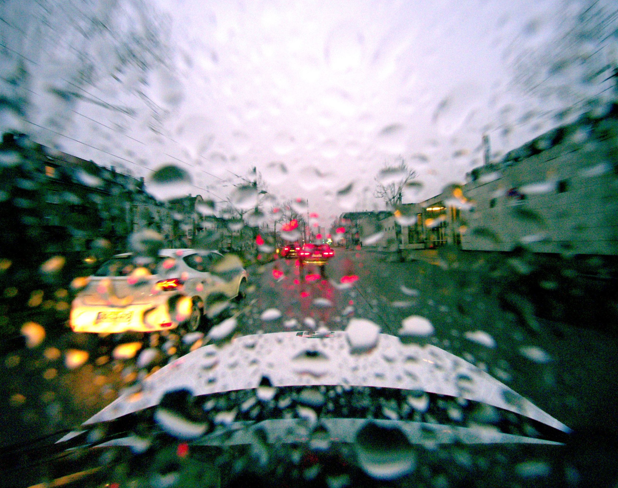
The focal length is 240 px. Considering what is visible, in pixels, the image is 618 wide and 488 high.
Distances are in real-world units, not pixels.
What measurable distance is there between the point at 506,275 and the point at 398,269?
5.73 m

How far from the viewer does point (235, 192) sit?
16724 millimetres

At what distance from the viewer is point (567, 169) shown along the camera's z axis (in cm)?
1118

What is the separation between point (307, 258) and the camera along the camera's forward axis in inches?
454

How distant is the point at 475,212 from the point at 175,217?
69.4 meters

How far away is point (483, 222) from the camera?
687 inches

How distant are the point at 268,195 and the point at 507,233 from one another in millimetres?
16996

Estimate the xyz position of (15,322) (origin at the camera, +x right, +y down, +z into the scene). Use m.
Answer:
(-5.38, 1.41, 4.41)

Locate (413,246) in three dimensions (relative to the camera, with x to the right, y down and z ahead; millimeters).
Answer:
(12528, 268, 27981)

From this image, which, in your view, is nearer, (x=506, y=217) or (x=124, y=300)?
(x=124, y=300)

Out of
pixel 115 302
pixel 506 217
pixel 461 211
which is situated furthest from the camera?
pixel 461 211

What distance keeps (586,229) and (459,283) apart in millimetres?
8869

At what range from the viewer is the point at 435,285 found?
23.7 ft

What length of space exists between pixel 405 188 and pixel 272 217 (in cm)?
1872

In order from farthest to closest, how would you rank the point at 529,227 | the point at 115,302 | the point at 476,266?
the point at 529,227 > the point at 476,266 > the point at 115,302

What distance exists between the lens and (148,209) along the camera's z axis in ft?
171

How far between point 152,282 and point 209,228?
82.5 metres

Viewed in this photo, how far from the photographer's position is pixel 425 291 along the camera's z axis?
6480 mm

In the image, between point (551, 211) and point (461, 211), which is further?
point (461, 211)

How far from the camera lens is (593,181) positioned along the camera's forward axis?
10.1 metres

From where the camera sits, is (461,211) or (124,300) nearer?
(124,300)

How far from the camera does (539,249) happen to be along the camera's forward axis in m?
13.0

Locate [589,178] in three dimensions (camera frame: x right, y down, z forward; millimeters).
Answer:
(12451, -2866, 10274)
